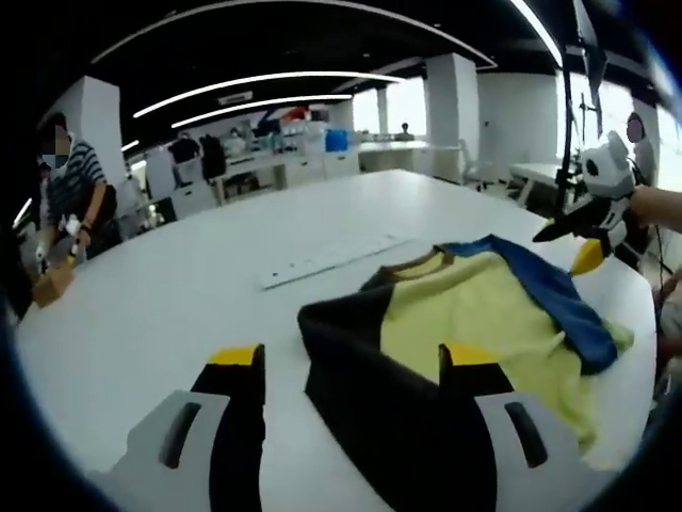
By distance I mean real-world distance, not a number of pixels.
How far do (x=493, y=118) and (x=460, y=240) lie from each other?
464.4 cm

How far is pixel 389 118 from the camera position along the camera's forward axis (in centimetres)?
506.5

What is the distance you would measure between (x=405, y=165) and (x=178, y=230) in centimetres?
280.4

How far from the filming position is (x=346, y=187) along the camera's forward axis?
0.796 m

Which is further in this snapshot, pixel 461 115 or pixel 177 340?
pixel 461 115

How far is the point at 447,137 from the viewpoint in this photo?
3.501m

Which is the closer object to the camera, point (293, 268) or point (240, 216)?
point (293, 268)

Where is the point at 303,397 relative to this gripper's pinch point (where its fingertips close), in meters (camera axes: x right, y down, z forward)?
(-0.041, 0.084, 0.049)

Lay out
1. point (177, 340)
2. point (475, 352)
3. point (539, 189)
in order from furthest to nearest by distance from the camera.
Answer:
point (539, 189) > point (177, 340) > point (475, 352)

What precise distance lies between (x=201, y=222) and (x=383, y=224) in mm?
581

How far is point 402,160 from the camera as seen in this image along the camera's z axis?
2.834 meters

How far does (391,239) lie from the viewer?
0.428 metres

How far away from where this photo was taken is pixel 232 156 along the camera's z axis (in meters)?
4.387

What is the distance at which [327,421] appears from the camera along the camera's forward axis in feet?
0.489

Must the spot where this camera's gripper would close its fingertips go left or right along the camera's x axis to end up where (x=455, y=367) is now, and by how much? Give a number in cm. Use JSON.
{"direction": "right", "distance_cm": 4.6}

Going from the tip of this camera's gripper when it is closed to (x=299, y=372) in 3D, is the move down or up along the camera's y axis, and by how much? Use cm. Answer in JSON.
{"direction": "down", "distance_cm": 7.0}

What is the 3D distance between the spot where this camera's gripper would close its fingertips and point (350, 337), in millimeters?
84

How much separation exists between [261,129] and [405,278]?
6.064 m

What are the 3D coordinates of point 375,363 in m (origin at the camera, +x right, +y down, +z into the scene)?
(0.021, 0.096, 0.176)

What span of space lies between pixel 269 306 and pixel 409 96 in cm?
559.8

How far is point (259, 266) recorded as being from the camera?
37.5cm

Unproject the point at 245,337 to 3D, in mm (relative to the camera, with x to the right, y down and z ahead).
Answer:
(-126, 104, 236)

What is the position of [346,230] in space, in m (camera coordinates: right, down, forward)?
(-0.008, -0.042, 0.472)

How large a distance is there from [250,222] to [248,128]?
5796mm

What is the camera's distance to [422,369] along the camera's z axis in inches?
7.25

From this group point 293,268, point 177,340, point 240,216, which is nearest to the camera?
point 177,340

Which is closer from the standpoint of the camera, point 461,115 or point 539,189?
point 539,189
